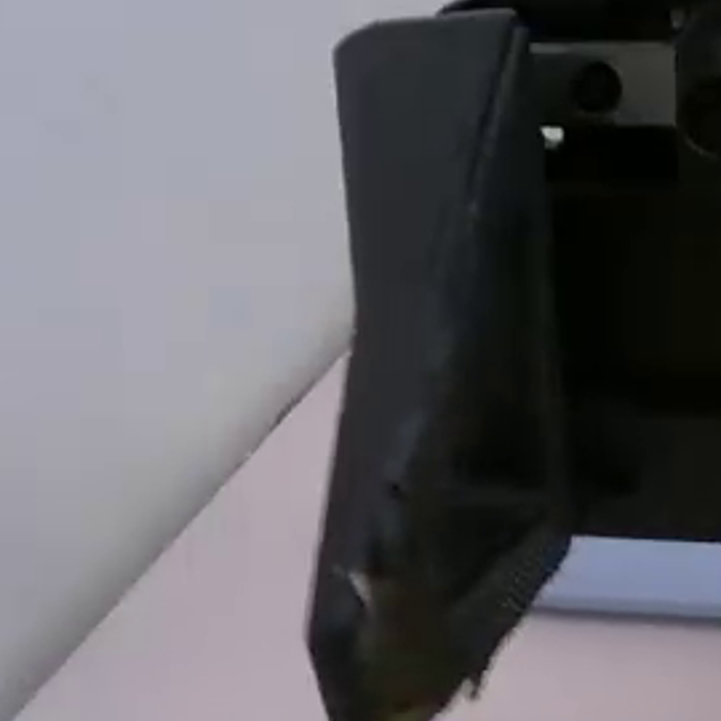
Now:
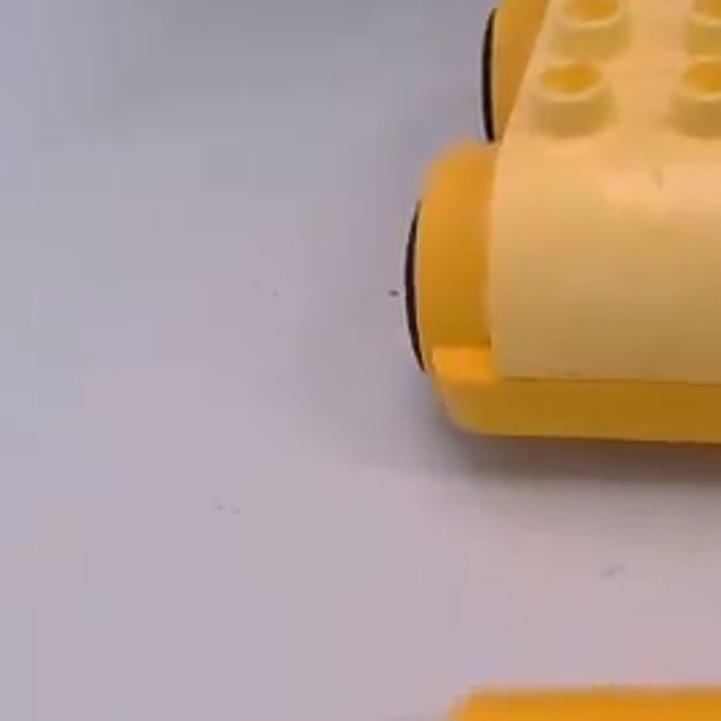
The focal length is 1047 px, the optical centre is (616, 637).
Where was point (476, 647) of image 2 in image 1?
out of view
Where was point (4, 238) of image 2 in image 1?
out of view
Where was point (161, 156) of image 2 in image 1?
out of view
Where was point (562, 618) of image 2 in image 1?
out of view
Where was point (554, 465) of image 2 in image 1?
out of view
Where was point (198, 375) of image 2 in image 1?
out of view
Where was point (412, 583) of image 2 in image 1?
out of view
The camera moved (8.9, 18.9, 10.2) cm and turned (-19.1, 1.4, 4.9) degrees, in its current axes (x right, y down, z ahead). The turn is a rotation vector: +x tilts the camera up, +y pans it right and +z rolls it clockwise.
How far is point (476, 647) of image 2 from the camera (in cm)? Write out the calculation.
Same point in image 1: out of view, so can't triangulate
Depth by eye ≈ 12.9 cm
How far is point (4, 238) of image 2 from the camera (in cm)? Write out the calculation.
Same point in image 1: out of view, so can't triangulate
Depth by eye ≈ 18.3 cm
